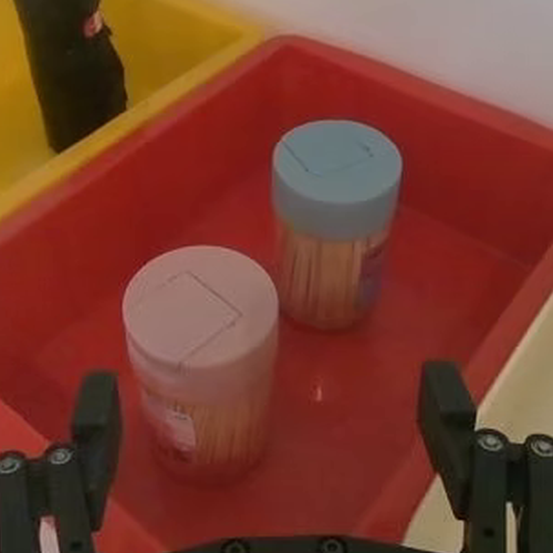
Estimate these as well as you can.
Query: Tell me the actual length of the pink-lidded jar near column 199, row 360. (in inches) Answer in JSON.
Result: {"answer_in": 3.2}
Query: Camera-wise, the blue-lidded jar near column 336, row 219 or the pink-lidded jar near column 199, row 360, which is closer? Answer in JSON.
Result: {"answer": "pink-lidded jar"}
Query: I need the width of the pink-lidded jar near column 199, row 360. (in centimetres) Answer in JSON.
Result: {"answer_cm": 4.6}
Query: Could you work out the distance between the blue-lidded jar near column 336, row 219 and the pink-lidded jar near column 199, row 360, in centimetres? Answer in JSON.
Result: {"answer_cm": 8.3}
